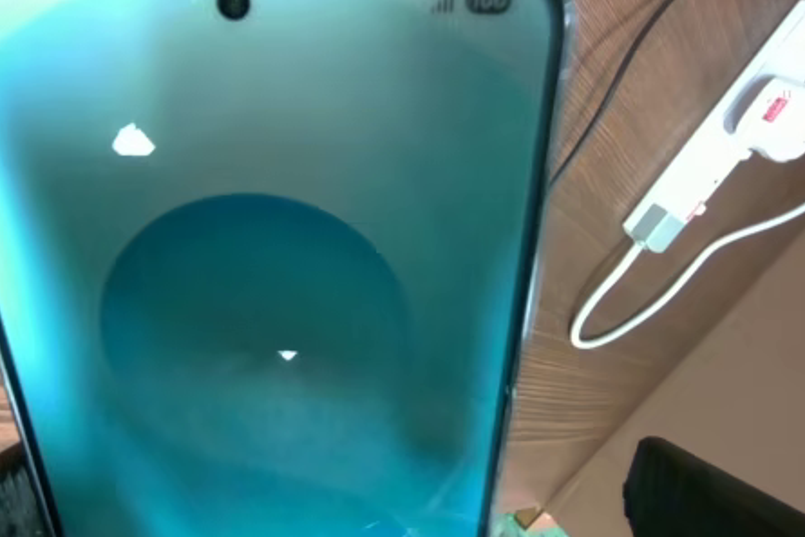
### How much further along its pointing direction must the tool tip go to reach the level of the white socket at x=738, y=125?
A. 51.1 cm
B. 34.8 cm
B

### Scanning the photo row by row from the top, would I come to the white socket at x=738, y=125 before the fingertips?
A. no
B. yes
B

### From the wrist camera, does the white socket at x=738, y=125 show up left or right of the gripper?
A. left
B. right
B

